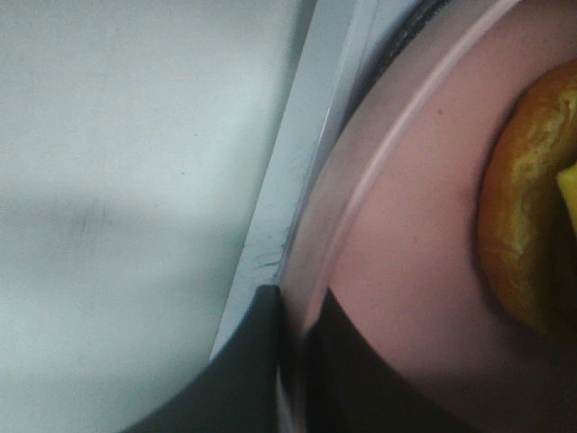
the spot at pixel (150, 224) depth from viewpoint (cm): 18
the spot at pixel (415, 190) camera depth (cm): 12
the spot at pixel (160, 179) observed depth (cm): 18
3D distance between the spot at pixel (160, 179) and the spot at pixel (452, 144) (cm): 11
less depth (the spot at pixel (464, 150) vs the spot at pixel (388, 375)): spot at pixel (388, 375)
